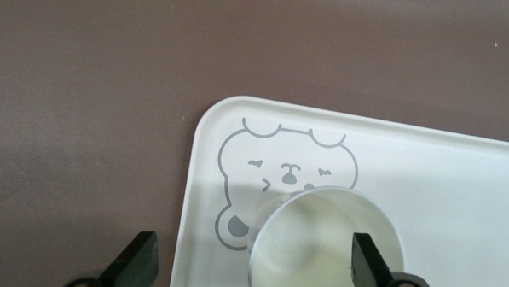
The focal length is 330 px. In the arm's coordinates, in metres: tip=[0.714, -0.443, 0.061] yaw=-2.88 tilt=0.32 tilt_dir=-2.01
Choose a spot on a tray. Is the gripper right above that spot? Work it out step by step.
Tray: at (463, 196)
Where the gripper would land: (254, 250)
Gap right in the image ≈ 0.176 m
Gap up in the image ≈ 0.017 m
Image right, in the arm's axes = (cos(yaw), sin(yaw)) = (cos(-2.88), sin(-2.88)) = (-0.966, -0.259)
Image up, in the arm's axes = (-sin(yaw), cos(yaw)) = (0.259, -0.966)
Move = gap right × image right + gap up × image up = 0.176 × (-0.966, -0.259) + 0.017 × (0.259, -0.966) = (-0.166, -0.062) m
Target = tip + move = (0.714, -0.443) + (-0.166, -0.062) = (0.548, -0.505) m
Distance to move = √((-0.166)² + (-0.062)²) = 0.177 m
Lined up (within 0.02 m)? 0.177 ≥ 0.02, so no
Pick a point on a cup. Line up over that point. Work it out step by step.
Cup: at (300, 233)
Where the gripper would land: (254, 250)
Gap right in the image ≈ 0.040 m
Gap up in the image ≈ -0.002 m
Image right, in the arm's axes = (cos(yaw), sin(yaw)) = (cos(-2.88), sin(-2.88)) = (-0.966, -0.259)
Image up, in the arm's axes = (-sin(yaw), cos(yaw)) = (0.259, -0.966)
Move = gap right × image right + gap up × image up = 0.040 × (-0.966, -0.259) + (-0.002) × (0.259, -0.966) = (-0.039, -0.008) m
Target = tip + move = (0.714, -0.443) + (-0.039, -0.008) = (0.675, -0.451) m
Distance to move = √((-0.039)² + (-0.008)²) = 0.040 m
Lined up to begin with (within 0.02 m)? 0.040 ≥ 0.02, so no
